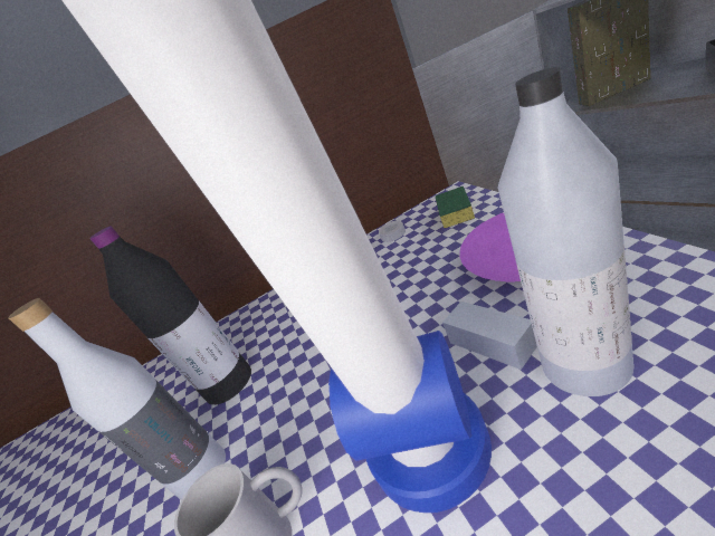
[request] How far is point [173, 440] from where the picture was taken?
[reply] 465 millimeters.
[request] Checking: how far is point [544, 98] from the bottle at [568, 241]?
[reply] 109 millimeters.
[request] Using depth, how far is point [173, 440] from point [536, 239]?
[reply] 455 millimeters.
